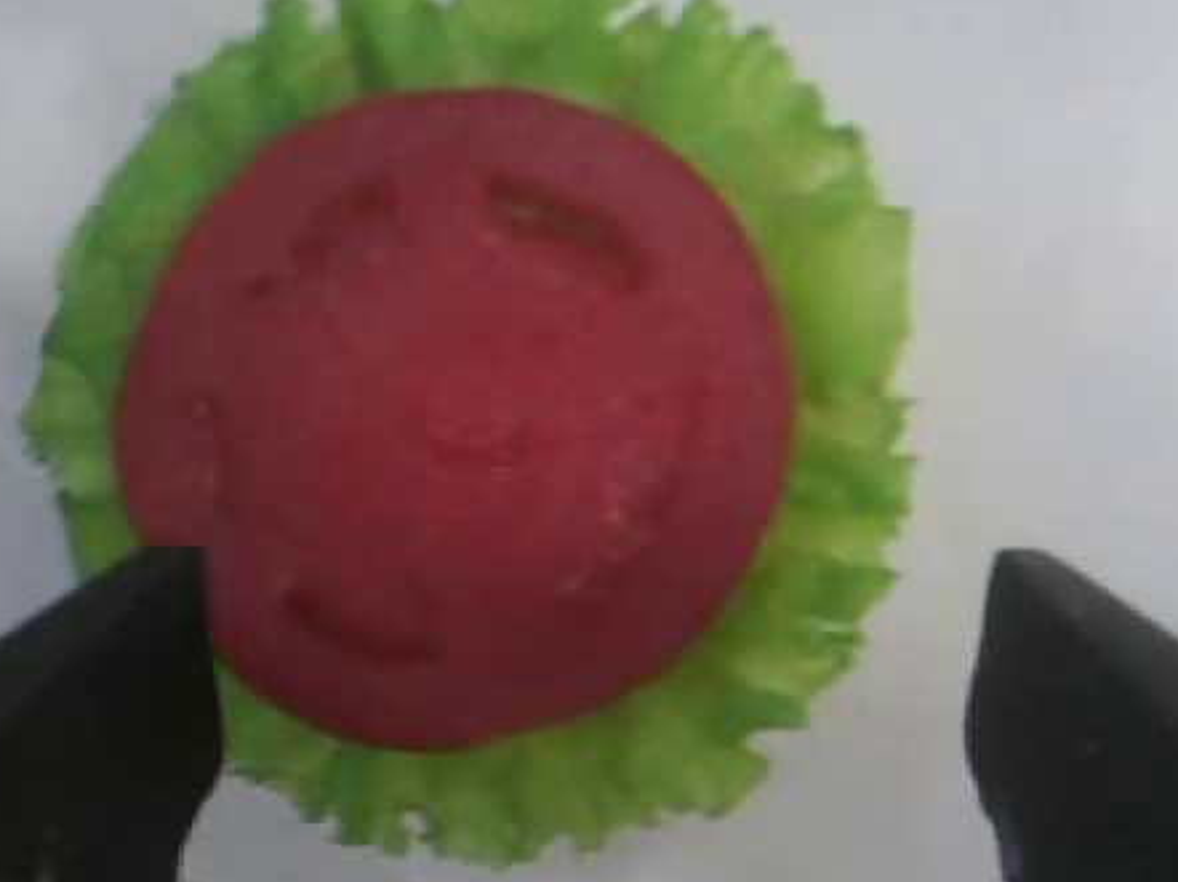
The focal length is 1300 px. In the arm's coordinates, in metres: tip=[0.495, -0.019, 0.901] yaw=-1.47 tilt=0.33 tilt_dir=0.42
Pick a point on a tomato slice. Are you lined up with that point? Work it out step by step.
Tomato slice: at (451, 406)
Spot straight below the gripper: (629, 566)
Gap right in the picture ≈ -0.021 m
Gap up in the picture ≈ 0.019 m
Picture right, in the arm's axes = (cos(yaw), sin(yaw)) = (cos(-1.47), sin(-1.47)) = (0.101, -0.995)
Picture up, in the arm's axes = (-sin(yaw), cos(yaw)) = (0.995, 0.101)
Move = gap right × picture right + gap up × picture up = -0.021 × (0.101, -0.995) + 0.019 × (0.995, 0.101) = (0.017, 0.023) m
New position = tip + move = (0.495, -0.019) + (0.017, 0.023) = (0.512, 0.004) m
Distance to move = √(0.017² + 0.023²) = 0.029 m
Lined up (within 0.02 m)? 0.029 ≥ 0.02, so no
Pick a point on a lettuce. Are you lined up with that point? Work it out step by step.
Lettuce: at (824, 259)
Spot straight below the gripper: (629, 566)
Gap right in the picture ≈ 0.023 m
Gap up in the picture ≈ 0.038 m
Picture right, in the arm's axes = (cos(yaw), sin(yaw)) = (cos(-1.47), sin(-1.47)) = (0.101, -0.995)
Picture up, in the arm's axes = (-sin(yaw), cos(yaw)) = (0.995, 0.101)
Move = gap right × picture right + gap up × picture up = 0.023 × (0.101, -0.995) + 0.038 × (0.995, 0.101) = (0.040, -0.019) m
New position = tip + move = (0.495, -0.019) + (0.040, -0.019) = (0.535, -0.038) m
Distance to move = √(0.040² + (-0.019)²) = 0.044 m
Lined up (within 0.02 m)? 0.044 ≥ 0.02, so no
